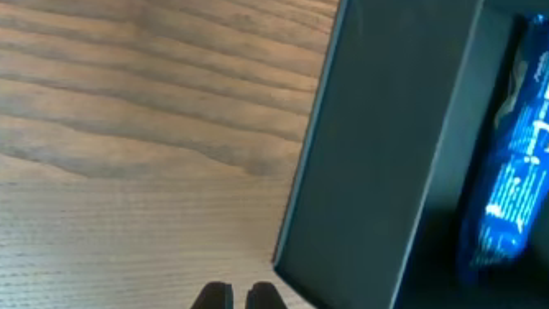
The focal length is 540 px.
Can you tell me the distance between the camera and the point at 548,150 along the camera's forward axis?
0.342 meters

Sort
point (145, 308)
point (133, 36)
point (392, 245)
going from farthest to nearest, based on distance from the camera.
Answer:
point (145, 308) → point (392, 245) → point (133, 36)

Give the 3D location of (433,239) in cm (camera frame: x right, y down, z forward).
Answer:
(10.6, 5.6, 37.1)

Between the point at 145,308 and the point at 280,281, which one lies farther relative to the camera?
the point at 280,281

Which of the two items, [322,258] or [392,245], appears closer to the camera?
[392,245]

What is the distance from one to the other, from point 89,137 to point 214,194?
73mm

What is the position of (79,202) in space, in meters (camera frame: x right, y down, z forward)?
(-0.087, 0.021, 0.233)

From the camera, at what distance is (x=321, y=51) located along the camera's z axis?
0.925 ft

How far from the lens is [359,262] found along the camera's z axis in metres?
0.260

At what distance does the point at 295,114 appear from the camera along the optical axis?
0.285 metres

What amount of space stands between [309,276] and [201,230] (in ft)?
0.204

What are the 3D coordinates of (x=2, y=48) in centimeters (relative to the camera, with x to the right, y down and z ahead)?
(-10.5, -4.1, 19.6)

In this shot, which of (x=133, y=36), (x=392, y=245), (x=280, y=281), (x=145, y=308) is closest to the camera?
(x=133, y=36)

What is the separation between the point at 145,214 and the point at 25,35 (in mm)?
99

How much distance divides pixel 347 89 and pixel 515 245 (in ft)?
0.543

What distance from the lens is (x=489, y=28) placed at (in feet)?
1.137

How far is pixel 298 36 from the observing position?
0.889 feet

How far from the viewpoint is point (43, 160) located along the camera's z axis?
0.716 ft

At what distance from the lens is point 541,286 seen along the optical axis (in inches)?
14.69

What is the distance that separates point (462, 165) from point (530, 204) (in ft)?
0.153

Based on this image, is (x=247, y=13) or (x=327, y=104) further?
(x=327, y=104)

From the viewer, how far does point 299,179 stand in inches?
11.71

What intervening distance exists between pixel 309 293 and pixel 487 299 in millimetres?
120
